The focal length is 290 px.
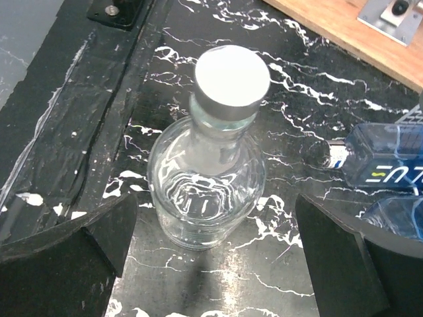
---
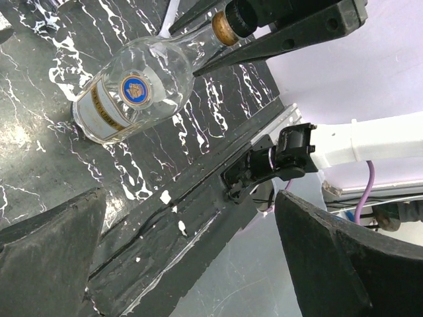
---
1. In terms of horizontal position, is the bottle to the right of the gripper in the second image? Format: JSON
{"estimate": false}
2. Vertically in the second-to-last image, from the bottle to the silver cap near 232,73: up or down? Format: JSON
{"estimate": "up"}
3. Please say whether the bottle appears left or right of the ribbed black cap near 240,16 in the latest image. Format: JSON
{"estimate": "left"}
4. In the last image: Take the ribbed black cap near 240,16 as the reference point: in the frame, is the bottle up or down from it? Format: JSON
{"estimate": "down"}
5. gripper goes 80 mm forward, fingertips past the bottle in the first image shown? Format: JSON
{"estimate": true}
